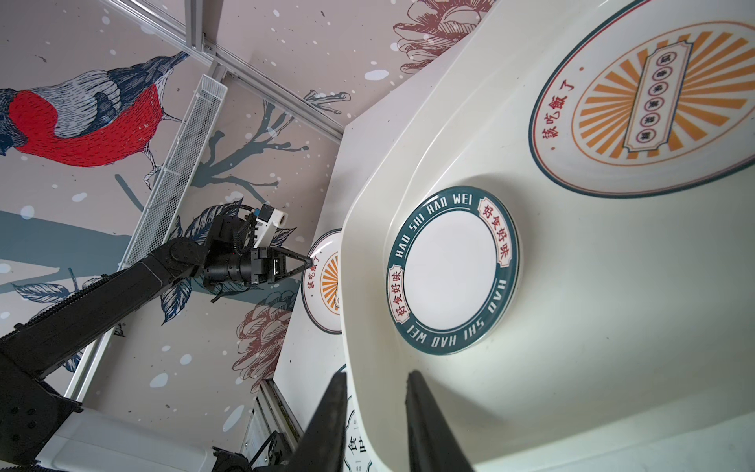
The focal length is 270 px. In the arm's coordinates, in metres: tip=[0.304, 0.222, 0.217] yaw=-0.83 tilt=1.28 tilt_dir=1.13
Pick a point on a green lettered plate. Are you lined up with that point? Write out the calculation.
Green lettered plate: at (453, 270)
Where the gripper would land if lowered vertically: (585, 407)
Offset right in the image ≈ -0.072 m
Offset up in the image ≈ 0.128 m
Image right, in the arm's axes = (cos(yaw), sin(yaw)) = (cos(-0.83), sin(-0.83)) = (0.675, -0.738)
Image up, in the arm's axes = (-sin(yaw), cos(yaw)) = (0.738, 0.675)
Move = offset right × image right + offset up × image up = -0.072 × (0.675, -0.738) + 0.128 × (0.738, 0.675) = (0.046, 0.140) m
Goal = tip + move = (0.304, 0.222) + (0.046, 0.140) = (0.350, 0.362) m
Distance to move = √(0.046² + 0.140²) = 0.147 m
Lined up (within 0.02 m)? 0.147 ≥ 0.02, so no
